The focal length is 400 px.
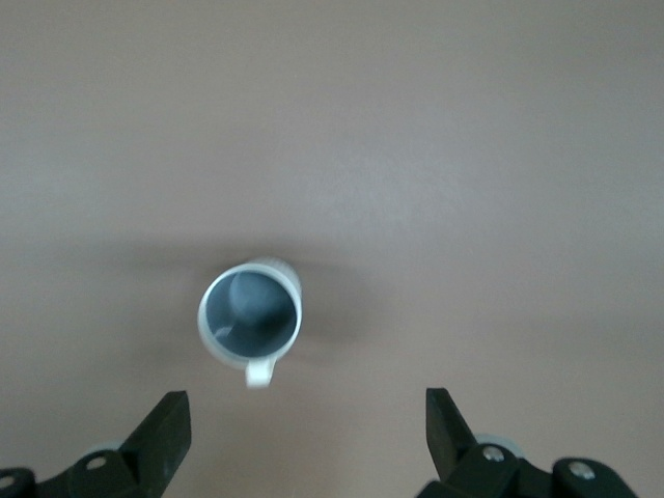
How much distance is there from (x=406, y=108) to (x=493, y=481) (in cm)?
37.5

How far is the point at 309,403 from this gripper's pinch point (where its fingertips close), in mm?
287

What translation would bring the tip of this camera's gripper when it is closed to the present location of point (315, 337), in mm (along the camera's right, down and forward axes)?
(-9, 32, 262)

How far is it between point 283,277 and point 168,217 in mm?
148

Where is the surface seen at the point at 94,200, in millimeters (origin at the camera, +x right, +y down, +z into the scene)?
(-244, -51, 405)

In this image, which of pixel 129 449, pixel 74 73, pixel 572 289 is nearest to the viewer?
pixel 129 449

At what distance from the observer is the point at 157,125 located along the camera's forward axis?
1.317 ft

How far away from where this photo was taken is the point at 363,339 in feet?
1.401

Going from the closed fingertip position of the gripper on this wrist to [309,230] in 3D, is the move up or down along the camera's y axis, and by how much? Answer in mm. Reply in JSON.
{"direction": "up", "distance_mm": 80}

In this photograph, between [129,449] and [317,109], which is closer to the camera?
[129,449]

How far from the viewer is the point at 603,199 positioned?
424 millimetres

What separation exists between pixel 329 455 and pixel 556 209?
0.361 m

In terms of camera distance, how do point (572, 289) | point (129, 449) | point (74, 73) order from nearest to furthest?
point (129, 449) < point (74, 73) < point (572, 289)

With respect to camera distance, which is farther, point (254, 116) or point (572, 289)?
point (572, 289)

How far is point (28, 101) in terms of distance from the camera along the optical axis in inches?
15.53

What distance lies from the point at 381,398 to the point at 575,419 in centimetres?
22.0

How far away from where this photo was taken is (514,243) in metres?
0.425

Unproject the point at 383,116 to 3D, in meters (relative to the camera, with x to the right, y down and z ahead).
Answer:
(0.050, -0.137, 0.409)

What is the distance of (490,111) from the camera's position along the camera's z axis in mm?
412

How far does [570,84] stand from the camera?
0.413m

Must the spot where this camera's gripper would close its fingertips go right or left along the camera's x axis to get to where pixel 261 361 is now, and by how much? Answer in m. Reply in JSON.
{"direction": "left", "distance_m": 0.050}

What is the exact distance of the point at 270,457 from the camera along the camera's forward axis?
1.423ft

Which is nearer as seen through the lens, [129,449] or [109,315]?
[129,449]

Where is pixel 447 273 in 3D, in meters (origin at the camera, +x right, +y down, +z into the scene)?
(0.119, 0.024, 0.425)

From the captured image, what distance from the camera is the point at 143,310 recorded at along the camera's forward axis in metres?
0.416

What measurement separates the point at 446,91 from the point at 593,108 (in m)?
0.157

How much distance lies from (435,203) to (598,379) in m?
0.268
